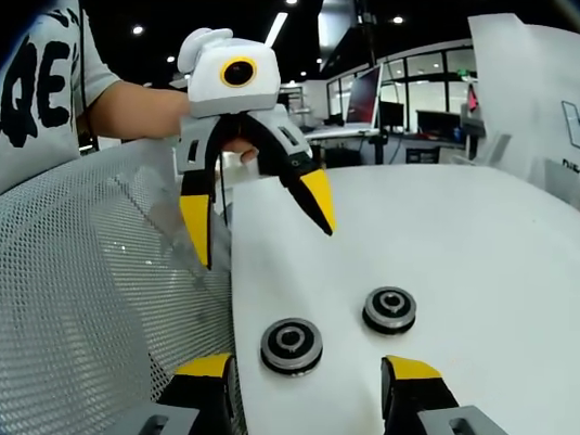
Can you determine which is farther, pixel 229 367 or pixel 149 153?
pixel 149 153

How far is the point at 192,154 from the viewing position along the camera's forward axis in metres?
0.161

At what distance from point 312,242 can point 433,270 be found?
0.149m

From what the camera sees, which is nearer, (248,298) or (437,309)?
(437,309)

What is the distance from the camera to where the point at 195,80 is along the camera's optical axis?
0.141 m

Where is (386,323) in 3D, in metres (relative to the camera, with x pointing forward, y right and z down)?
(0.139, 0.068, 0.075)

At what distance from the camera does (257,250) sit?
28.2 cm

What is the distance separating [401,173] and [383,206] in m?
0.282

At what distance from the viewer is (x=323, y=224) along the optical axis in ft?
0.540

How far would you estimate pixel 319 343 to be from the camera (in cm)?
13.4

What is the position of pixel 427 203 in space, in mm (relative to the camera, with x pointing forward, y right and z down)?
(370, 254, -32)

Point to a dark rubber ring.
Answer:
[266,347]

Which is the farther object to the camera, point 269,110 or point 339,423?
point 269,110

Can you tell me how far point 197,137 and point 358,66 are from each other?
4.615 metres

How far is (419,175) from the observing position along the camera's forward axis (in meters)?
0.554

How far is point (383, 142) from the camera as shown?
0.757m

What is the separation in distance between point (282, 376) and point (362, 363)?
56mm

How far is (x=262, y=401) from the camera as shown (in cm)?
11.0
